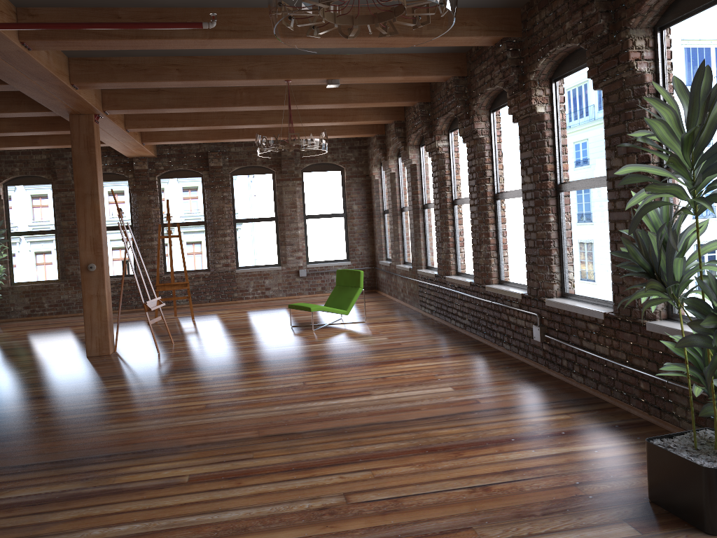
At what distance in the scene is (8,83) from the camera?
20.1ft

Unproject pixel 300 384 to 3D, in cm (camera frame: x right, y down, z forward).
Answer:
(-55, 136, 588)

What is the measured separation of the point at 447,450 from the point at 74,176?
6072 mm

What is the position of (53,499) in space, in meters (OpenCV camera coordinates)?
(-1.76, 1.50, 3.59)

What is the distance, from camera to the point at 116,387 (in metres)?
6.19

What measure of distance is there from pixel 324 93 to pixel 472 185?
8.06 feet

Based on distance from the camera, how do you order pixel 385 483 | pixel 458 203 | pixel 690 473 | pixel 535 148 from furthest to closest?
1. pixel 458 203
2. pixel 535 148
3. pixel 385 483
4. pixel 690 473

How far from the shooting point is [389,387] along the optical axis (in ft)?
18.2

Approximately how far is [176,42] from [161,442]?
325cm

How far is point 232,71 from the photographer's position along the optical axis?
6.74m

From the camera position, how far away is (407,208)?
11.0 m

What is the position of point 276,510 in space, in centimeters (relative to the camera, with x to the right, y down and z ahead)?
(-43, 142, 327)

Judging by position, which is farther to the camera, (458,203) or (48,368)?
(458,203)

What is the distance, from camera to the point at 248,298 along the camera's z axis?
13023mm

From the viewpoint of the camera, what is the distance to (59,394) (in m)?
6.07

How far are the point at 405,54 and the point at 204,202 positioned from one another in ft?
23.4

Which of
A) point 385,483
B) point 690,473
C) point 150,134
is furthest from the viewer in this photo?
point 150,134

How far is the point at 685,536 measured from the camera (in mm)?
2764

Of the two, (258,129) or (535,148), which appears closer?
(535,148)

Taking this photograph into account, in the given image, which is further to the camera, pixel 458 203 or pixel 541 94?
pixel 458 203

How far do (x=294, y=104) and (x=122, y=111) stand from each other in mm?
2210

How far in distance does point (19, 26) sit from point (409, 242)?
7647 mm

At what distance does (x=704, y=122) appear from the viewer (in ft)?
8.54
